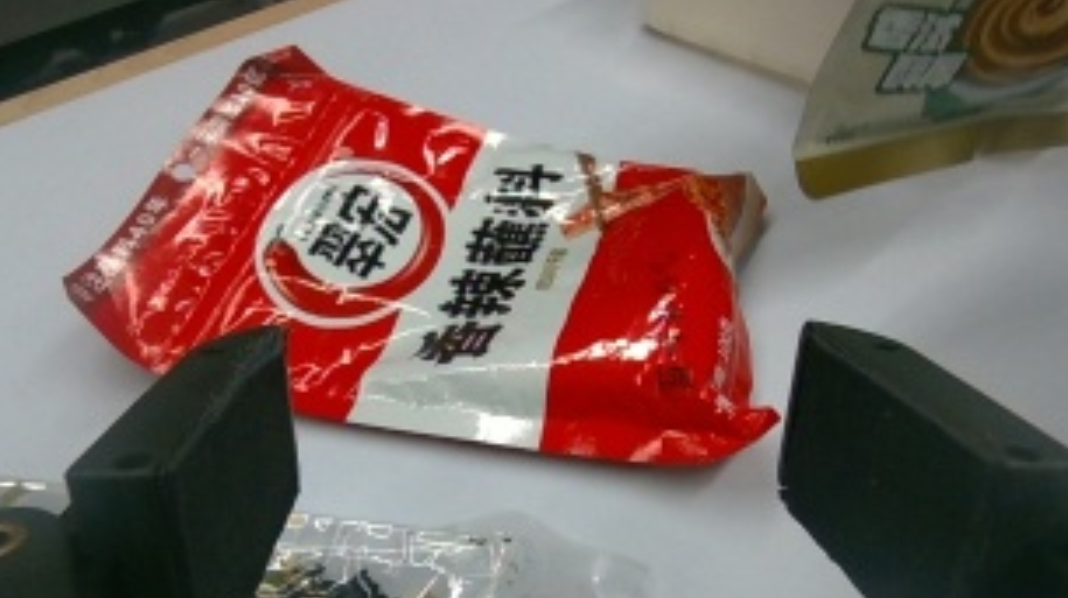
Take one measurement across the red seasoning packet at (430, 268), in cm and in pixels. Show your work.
Actual span ≈ 21.0 cm
Edge pixels: (147, 189), (747, 358)
Span in pixels = √((747 − 147)² + (358 − 189)²) = 623 px
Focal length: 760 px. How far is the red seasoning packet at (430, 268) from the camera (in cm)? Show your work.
Depth = focal length × actual span ÷ span in pixels = 760 × 21.0 ÷ 623 = 25.6 cm
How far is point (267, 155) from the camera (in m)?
0.285
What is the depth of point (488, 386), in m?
0.224
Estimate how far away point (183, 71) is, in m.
0.396
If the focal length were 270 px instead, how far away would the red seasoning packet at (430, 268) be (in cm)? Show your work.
Depth = focal length × actual span ÷ span in pixels = 270 × 21.0 ÷ 623 = 9.1 cm
